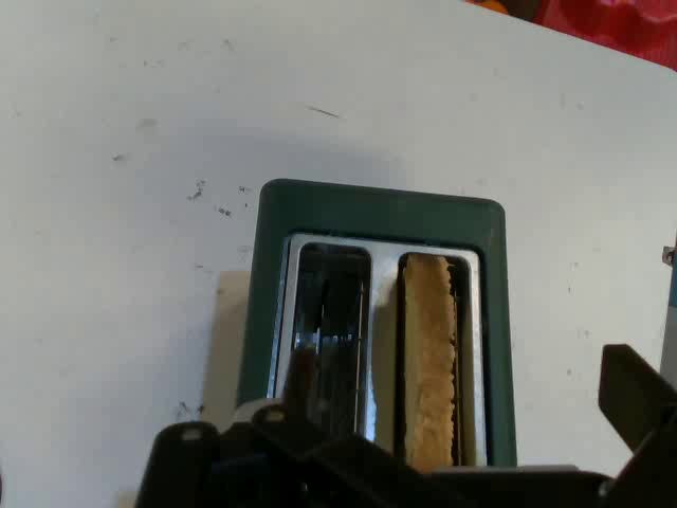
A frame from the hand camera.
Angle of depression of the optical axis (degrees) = 66
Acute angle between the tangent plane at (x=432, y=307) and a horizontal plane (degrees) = 26
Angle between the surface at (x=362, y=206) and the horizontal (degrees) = 1
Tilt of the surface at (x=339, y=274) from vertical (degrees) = 4
